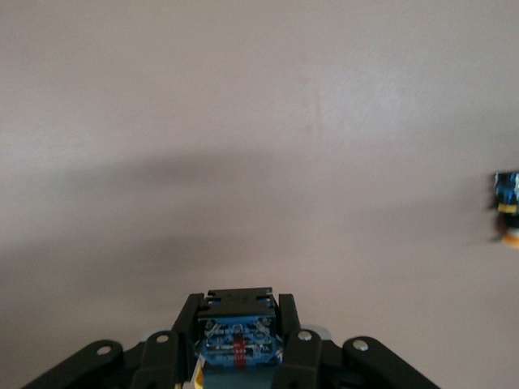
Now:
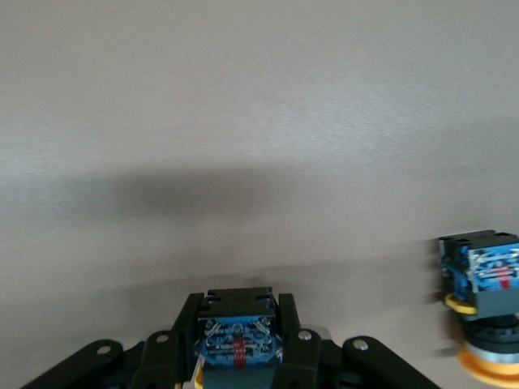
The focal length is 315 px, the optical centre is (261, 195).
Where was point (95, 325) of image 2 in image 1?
[298, 223]
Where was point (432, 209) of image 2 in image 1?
[492, 157]
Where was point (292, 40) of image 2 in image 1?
[421, 61]
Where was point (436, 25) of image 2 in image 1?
[503, 51]
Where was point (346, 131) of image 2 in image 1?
[447, 113]
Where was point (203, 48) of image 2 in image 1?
[371, 65]
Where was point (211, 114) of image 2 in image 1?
[373, 103]
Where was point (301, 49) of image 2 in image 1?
[426, 66]
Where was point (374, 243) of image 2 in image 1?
[458, 176]
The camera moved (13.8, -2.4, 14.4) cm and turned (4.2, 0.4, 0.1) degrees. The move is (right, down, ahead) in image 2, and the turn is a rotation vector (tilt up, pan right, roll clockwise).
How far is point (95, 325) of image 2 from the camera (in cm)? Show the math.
Match in image 1: (298, 223)
Lens distortion: small
With the camera's turn undone = (298, 223) rotated by (-4.2, -0.4, -0.1) degrees = (296, 246)
Shift in x = 296 − 95 = 201 px
Pixels from centre = 296 − 261 = 35 px
Depth = (focal length × move right − pixels from centre × move ahead) ÷ shift = (315 × 13.8 − 35 × 14.4) ÷ 201 = (4347 − 504) ÷ 201 = 3843 ÷ 201 = 19.1 cm
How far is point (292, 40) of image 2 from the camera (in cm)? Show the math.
Match in image 1: (421, 61)
Lens distortion: small
With the camera's turn undone = (421, 61) rotated by (-4.2, -0.4, -0.1) degrees = (414, 88)
Shift in x = 414 − 292 = 122 px
Pixels from centre = 414 − 261 = 153 px
Depth = (focal length × move right − pixels from centre × move ahead) ÷ shift = (315 × 13.8 − 153 × 14.4) ÷ 122 = (4347 − 2203.2) ÷ 122 = 2143.8 ÷ 122 = 17.6 cm
